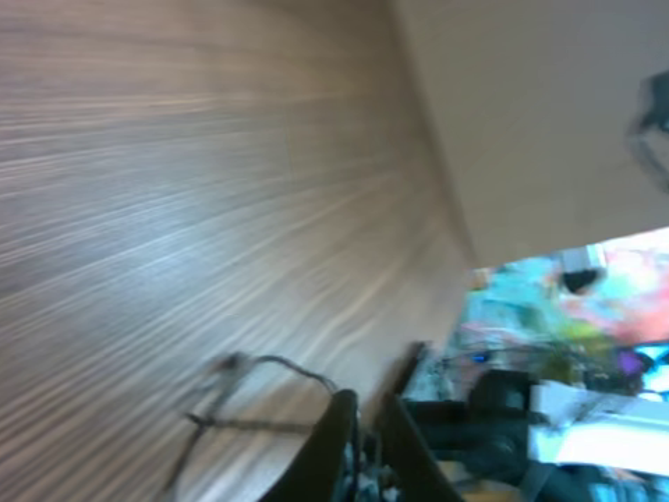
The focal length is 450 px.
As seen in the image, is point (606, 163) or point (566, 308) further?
point (566, 308)

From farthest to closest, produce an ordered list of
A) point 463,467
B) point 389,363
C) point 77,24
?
1. point 389,363
2. point 463,467
3. point 77,24

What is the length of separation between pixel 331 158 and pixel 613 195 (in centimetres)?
59.1

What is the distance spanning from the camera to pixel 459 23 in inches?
31.85

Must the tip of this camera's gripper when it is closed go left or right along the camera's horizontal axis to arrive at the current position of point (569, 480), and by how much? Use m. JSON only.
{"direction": "right", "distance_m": 0.207}

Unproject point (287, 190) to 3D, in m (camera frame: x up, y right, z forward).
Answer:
(0.059, -0.044, 0.448)

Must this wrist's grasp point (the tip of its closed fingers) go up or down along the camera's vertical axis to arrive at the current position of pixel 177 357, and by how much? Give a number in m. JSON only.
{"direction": "down", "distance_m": 0.036}

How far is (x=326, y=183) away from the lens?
51.1cm

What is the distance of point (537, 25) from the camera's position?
757mm

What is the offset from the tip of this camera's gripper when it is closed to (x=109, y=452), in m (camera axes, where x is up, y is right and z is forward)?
(-0.077, -0.131, 0.164)

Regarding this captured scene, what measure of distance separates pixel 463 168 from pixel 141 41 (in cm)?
69.0

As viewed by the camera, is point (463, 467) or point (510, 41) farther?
point (510, 41)

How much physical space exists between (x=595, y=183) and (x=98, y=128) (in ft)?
2.682

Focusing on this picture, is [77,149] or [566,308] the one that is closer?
[77,149]

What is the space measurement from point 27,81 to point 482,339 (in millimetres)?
2697

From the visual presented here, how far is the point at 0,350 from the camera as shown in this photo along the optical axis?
0.229m

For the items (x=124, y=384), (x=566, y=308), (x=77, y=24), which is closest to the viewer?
(x=124, y=384)

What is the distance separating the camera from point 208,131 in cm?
37.5

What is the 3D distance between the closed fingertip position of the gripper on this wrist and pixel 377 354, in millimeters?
441

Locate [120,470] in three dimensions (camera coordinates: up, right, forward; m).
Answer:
(-0.123, -0.119, 0.261)

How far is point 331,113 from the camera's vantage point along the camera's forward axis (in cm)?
55.1

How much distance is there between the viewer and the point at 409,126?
77.7 cm

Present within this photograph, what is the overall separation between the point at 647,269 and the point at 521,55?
5.372 feet

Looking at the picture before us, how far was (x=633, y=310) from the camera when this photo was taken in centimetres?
211.7

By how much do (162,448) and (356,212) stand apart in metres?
0.343

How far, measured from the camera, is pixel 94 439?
254mm

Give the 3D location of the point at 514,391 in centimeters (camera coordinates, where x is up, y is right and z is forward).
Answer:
(-13.5, 17.4, 42.2)
